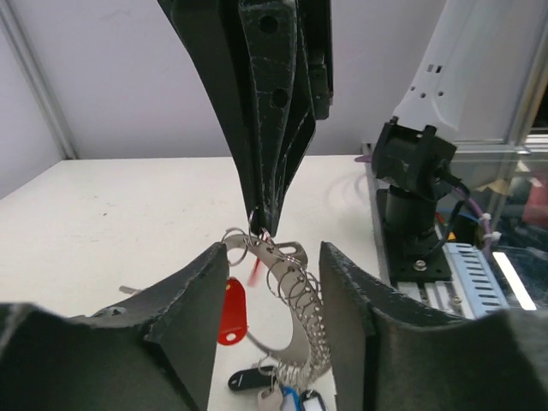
[request] Which way is the black-tagged key at (246,380) from the gripper, left or right? Answer in JSON.
[reply] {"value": "left"}
[request] Does the red tag at (233,330) lie on the left-hand or right-hand side of the gripper? Answer in JSON.
[reply] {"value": "left"}
